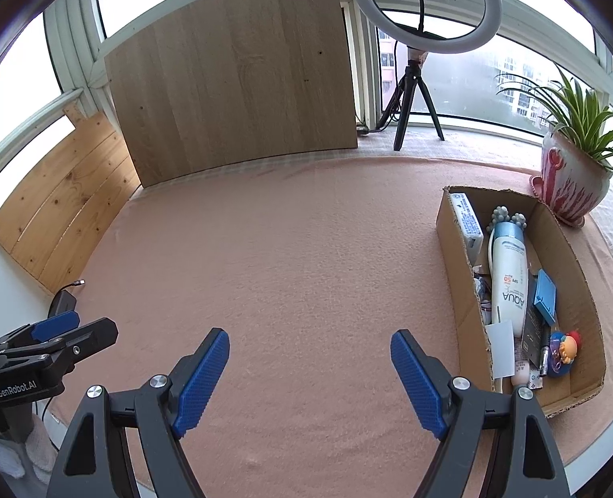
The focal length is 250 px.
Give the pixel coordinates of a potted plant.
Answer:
(571, 175)

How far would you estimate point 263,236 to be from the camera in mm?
336

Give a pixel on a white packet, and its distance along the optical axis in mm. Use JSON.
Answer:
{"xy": [465, 222], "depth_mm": 216}

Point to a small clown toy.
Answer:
(564, 348)

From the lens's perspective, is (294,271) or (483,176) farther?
(483,176)

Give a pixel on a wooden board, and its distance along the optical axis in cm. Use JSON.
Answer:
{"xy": [236, 83], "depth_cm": 39.5}

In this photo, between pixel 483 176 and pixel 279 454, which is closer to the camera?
pixel 279 454

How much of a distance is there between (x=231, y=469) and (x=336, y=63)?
600 mm

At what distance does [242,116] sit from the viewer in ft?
1.446

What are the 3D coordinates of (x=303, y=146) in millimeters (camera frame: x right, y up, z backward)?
(-6, 212, -478)

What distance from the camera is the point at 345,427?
6.65 inches

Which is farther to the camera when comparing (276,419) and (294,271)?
(294,271)

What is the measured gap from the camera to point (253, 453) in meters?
0.160

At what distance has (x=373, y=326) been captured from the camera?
22.9 cm

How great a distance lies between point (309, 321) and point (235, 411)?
120 mm

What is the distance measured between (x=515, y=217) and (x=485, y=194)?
0.051m

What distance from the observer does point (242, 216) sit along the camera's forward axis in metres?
0.375

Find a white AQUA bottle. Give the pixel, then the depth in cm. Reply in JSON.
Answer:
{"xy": [507, 284], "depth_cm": 18.0}

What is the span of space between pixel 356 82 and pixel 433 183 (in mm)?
307

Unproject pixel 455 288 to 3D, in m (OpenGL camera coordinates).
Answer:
(0.152, -0.038, -0.216)

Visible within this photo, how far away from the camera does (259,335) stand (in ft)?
0.793

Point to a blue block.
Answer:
(545, 296)

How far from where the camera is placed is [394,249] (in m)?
0.286
